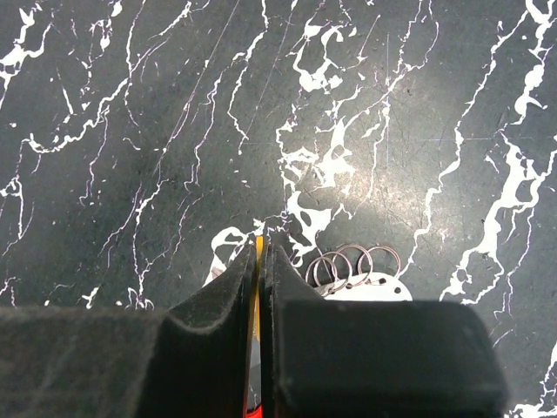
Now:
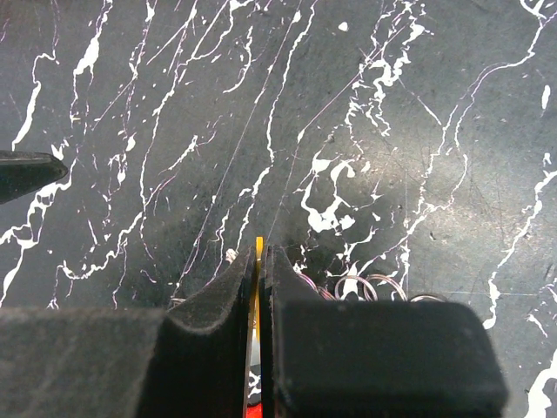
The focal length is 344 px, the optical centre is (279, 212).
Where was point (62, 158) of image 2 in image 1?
[32, 23]
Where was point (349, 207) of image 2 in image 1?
[337, 68]
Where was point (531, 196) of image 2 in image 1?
[487, 56]
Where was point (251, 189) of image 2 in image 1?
[244, 53]
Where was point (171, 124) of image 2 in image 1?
out of view
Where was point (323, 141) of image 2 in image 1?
[315, 9]
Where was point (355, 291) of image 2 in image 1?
[342, 144]
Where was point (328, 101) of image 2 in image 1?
out of view
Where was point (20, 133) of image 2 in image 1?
out of view
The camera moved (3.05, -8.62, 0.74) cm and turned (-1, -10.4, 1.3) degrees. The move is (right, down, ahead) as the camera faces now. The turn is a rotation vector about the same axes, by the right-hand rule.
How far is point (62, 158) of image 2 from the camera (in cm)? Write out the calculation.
Same point in image 1: (32, 23)
Lens distortion: small
With the camera's turn undone = (32, 23) rotated by (1, 10.4, -1.3) degrees = (111, 40)
Disparity in y = 40 - 158 = -118 px
Pixels from centre = 40 - 212 = -172 px
Depth = (focal length * move down - pixels from centre * move ahead) / disparity = (344 * (-8.62) - (-172) * 0.74) / (-118) = (-2965.28 - (-127.28)) / (-118) = -2838 / (-118) = 24.1 cm
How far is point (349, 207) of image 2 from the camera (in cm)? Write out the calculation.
Same point in image 1: (337, 68)
Lens distortion: small
With the camera's turn undone = (337, 68) rotated by (1, 10.4, -1.3) degrees = (401, 52)
Disparity in y = 52 - 207 = -155 px
Pixels from centre = 52 - 212 = -160 px
Depth = (focal length * move down - pixels from centre * move ahead) / disparity = (344 * (-8.62) - (-160) * 0.74) / (-155) = (-2965.28 - (-118.4)) / (-155) = -2846.88 / (-155) = 18.4 cm
